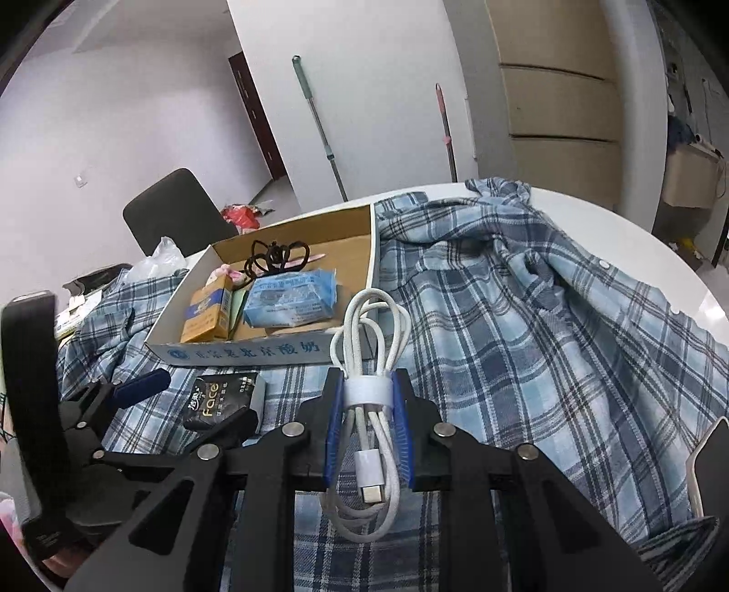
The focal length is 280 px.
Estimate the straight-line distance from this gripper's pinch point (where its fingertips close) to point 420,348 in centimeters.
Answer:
7.8

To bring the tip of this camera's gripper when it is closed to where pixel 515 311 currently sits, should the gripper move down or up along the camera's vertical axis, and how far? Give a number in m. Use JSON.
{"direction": "up", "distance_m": 0.031}

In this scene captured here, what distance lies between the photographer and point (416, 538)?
107 millimetres

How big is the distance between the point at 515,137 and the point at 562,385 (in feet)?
2.942

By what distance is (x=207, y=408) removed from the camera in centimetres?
17.6

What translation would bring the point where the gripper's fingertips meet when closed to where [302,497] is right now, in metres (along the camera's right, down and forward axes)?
(-0.038, 0.081, 0.009)

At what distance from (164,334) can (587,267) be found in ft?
1.316

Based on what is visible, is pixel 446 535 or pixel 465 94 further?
pixel 465 94

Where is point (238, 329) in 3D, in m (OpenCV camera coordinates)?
(-0.128, 0.026, 0.268)

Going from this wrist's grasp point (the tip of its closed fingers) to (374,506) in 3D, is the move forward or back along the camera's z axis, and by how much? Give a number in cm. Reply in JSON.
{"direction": "back", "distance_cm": 4.7}

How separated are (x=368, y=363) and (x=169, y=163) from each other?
8.760ft

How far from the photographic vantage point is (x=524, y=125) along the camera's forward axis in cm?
65.8

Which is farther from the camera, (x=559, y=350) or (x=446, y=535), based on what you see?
(x=559, y=350)

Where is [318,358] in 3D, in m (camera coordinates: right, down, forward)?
(-0.034, 0.042, 0.209)

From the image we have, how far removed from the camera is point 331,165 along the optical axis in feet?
4.111

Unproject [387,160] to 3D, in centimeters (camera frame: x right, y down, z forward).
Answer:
(12.1, -70.0, 123.0)

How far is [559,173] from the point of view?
2.426ft

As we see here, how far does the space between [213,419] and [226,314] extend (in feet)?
0.399

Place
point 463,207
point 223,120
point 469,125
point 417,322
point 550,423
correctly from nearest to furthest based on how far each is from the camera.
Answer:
point 550,423 < point 417,322 < point 463,207 < point 469,125 < point 223,120

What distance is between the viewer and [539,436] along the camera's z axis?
12.7 cm

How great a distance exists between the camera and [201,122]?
85.16 inches

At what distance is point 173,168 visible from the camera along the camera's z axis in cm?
185.5

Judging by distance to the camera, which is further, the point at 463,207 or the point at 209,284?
the point at 209,284

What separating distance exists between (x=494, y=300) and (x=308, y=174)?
1322 millimetres

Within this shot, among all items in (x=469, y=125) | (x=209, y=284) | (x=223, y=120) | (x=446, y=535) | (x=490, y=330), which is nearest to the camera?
(x=446, y=535)

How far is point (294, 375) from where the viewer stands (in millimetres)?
213

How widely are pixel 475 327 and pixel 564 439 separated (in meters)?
0.108
